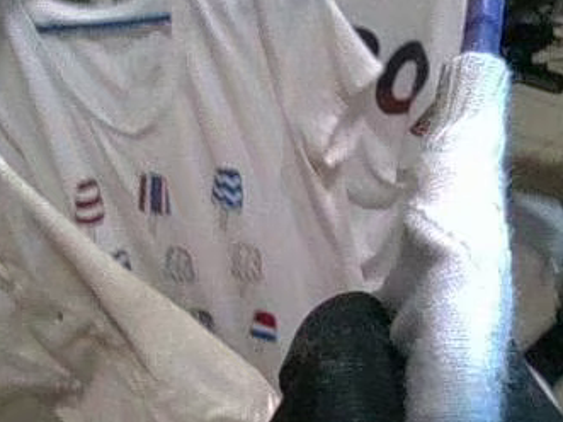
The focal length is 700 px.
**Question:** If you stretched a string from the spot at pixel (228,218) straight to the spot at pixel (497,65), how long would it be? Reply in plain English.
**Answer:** Close to 66.9 cm.

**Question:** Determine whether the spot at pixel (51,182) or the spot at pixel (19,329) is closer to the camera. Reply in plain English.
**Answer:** It looks like the spot at pixel (19,329) is nearer.

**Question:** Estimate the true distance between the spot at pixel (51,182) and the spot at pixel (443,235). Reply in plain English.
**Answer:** It comes to 69.7 cm.

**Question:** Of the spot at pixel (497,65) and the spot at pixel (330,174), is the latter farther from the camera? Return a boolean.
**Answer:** True

